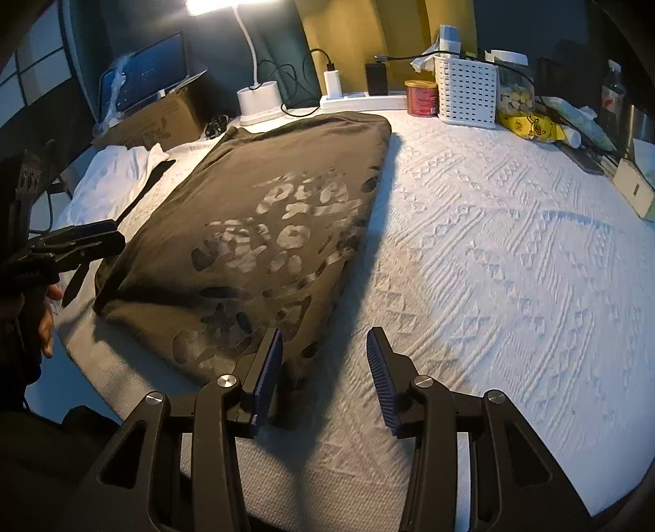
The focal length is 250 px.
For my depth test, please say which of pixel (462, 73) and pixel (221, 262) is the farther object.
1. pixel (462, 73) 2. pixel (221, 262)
1

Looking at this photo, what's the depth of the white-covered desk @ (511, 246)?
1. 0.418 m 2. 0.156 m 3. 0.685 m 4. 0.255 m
2

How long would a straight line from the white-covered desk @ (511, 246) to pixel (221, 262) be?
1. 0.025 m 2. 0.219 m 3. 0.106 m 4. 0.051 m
2

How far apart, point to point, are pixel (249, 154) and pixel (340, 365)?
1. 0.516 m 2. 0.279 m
2

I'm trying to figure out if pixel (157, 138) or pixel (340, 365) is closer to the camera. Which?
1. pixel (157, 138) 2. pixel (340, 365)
2

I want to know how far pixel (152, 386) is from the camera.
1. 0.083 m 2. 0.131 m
2

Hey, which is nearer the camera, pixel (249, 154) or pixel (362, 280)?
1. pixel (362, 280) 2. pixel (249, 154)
1

